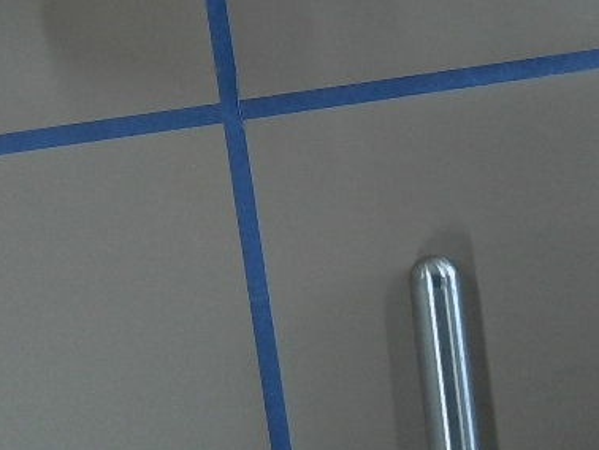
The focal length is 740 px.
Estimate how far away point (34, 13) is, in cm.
35.4
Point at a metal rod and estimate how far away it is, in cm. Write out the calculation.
Position in the image: (444, 357)
Edge pixels: (423, 392), (472, 386)
Span in pixels = sqrt((472 - 423)**2 + (392 - 386)**2) = 49 px
Real span ~ 2.4 cm
Distance = focal length * real span / span in pixels = 740 * 2.4 / 49 = 36.2 cm
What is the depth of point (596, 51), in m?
0.365
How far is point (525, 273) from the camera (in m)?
0.366
